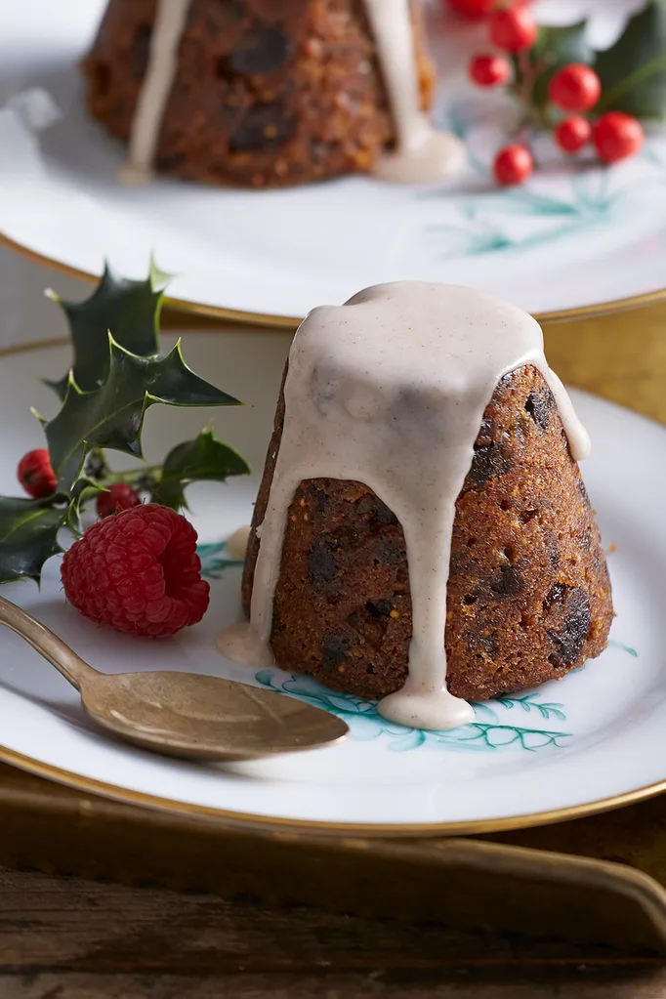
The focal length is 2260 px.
A grasp on the holly leaf at [122, 406] requires a jaw opening of about 2.8 cm.
In the real world, the longest dimension of the spoon bowl at [205, 715] is about 4.3 cm.
The real width of the raspberry at [138, 572] is roughly 2.2 cm.
